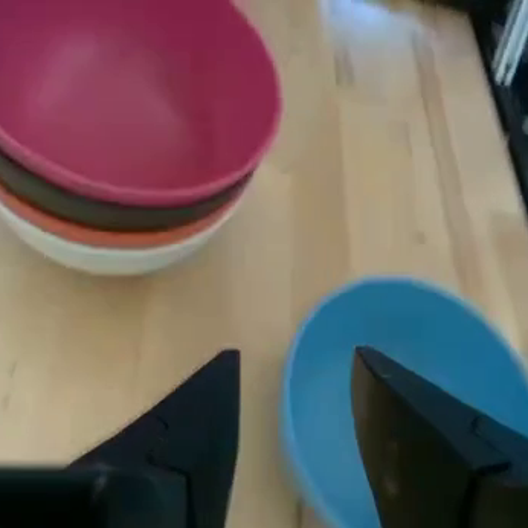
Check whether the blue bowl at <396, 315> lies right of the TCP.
yes
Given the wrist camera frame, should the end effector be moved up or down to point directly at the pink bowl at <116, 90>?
up
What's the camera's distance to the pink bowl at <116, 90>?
approximately 288 mm
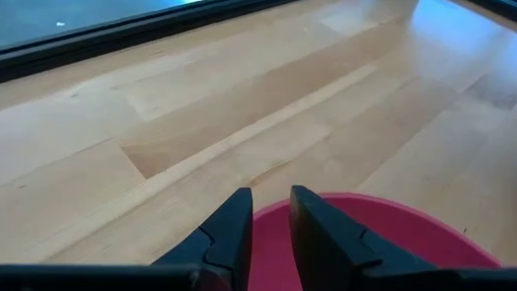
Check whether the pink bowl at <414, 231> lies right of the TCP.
yes
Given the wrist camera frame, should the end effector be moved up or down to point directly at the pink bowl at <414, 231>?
down
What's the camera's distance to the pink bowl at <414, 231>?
approximately 142 mm
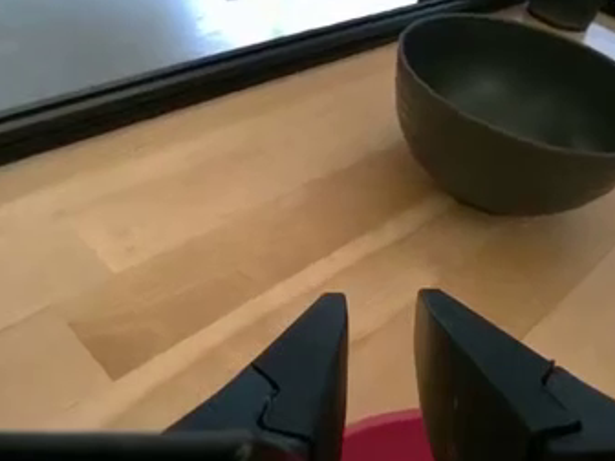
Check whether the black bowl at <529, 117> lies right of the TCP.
yes
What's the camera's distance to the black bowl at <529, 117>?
approximately 394 mm
